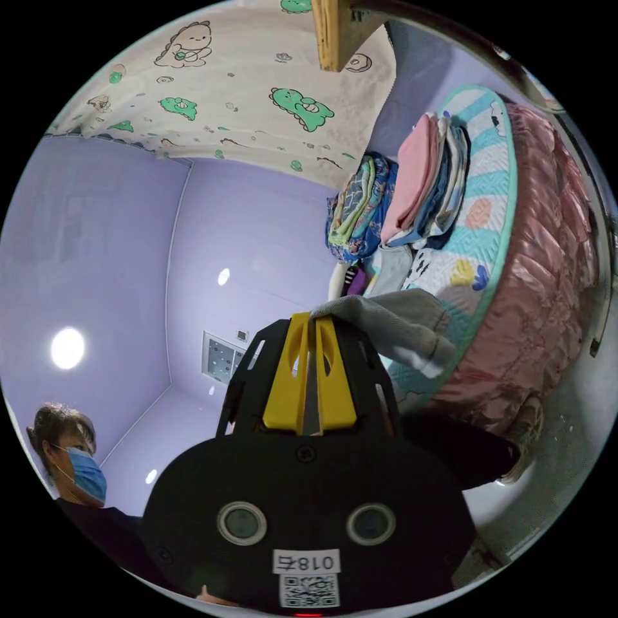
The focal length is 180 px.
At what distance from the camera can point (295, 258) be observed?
176.5 centimetres

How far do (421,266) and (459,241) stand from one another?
13.8 centimetres

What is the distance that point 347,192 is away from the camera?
38.05 inches

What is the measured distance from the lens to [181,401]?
249.0cm

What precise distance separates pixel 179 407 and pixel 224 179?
3402mm

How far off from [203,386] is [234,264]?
205.1cm

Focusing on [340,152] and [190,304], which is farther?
[190,304]

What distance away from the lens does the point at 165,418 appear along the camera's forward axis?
2.077 m

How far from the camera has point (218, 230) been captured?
173.6 cm

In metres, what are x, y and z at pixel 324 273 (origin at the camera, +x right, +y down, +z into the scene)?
(0.147, -0.420, 1.783)

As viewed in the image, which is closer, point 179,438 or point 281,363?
point 281,363

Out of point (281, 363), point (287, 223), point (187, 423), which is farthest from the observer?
point (187, 423)

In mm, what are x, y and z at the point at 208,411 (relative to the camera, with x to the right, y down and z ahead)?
(-1713, 1627, 2553)

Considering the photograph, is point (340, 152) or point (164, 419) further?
point (164, 419)

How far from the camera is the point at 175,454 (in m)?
1.670

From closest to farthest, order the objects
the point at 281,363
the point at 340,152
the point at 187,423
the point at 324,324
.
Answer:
the point at 281,363
the point at 324,324
the point at 340,152
the point at 187,423

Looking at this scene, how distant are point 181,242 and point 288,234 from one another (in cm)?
138.7

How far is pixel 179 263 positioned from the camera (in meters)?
1.908

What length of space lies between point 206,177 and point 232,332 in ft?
6.299

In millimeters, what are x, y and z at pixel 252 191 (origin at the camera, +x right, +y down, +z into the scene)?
(-598, -1288, 1582)

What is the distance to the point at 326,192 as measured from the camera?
1528mm

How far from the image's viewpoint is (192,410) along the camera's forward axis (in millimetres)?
2441

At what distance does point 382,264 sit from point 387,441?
0.722 metres
